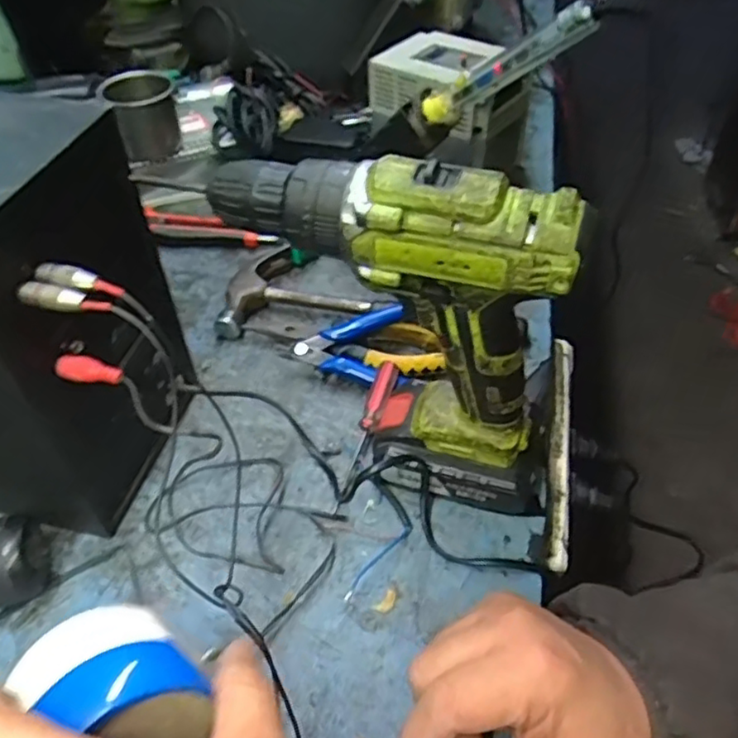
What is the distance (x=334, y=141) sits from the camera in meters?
0.726

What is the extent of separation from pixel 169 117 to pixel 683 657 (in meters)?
0.602

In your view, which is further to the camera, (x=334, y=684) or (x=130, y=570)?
(x=130, y=570)

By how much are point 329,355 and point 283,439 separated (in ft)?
0.252

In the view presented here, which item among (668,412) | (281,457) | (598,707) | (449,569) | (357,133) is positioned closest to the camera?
(598,707)

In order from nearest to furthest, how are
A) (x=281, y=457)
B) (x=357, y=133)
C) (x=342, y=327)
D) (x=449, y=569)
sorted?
(x=449, y=569) < (x=281, y=457) < (x=342, y=327) < (x=357, y=133)

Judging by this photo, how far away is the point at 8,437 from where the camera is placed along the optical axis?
351 millimetres

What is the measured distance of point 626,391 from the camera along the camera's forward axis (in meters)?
1.587

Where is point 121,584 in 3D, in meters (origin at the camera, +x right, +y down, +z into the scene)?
(-0.150, 0.131, 0.397)

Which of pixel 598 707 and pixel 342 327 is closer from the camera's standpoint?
pixel 598 707

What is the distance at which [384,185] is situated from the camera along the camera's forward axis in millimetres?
298

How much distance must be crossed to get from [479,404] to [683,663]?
16.5cm

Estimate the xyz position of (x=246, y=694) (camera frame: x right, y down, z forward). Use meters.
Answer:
(-0.045, 0.120, 0.241)

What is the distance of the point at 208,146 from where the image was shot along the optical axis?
26.22 inches

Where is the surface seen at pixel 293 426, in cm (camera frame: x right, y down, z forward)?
(-5.4, 4.1, 46.9)

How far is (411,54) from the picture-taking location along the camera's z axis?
66.3 centimetres

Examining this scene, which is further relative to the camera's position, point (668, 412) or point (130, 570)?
point (668, 412)

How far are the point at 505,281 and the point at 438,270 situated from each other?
1.23 inches

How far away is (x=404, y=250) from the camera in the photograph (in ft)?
1.005

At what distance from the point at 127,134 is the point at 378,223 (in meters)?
0.439

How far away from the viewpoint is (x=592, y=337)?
5.239 ft

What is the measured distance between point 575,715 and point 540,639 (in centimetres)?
3.2

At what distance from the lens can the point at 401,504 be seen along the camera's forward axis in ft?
1.424
